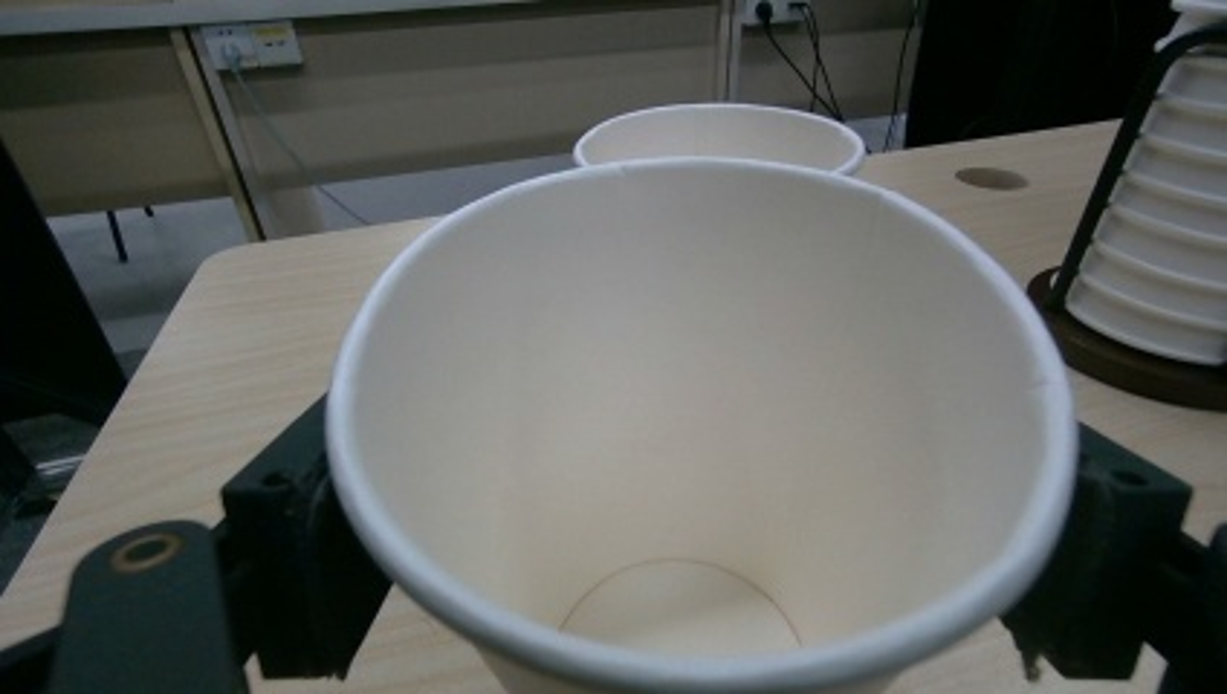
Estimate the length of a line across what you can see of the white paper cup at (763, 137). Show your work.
Physical size ≈ 8.5 cm
Endpoints: (586, 134), (861, 140)
Size in pixels = √((861 - 586)² + (140 - 134)²) = 275 px
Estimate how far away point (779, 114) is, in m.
0.213
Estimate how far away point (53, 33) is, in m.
1.231
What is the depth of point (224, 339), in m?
0.312
